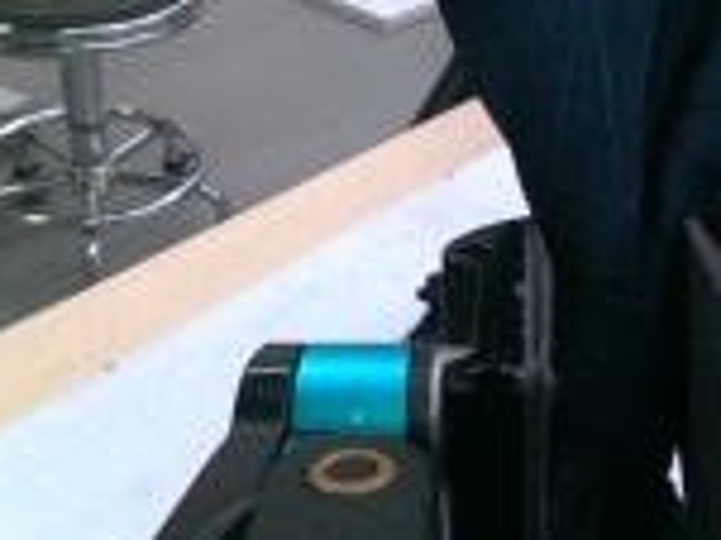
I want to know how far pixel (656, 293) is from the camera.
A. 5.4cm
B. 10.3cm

B

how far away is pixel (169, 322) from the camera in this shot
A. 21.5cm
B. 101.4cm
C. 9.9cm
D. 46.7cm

D

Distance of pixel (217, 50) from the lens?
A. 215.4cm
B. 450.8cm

A

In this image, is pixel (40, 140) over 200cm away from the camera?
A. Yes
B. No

B

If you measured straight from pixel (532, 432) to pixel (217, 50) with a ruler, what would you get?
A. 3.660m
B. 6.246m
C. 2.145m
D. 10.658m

C

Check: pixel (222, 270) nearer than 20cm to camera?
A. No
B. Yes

A

